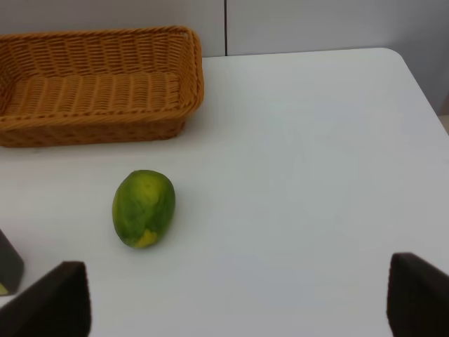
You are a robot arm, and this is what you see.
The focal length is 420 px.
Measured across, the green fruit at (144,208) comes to 6.1cm.
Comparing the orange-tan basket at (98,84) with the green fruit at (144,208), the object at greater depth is the orange-tan basket.
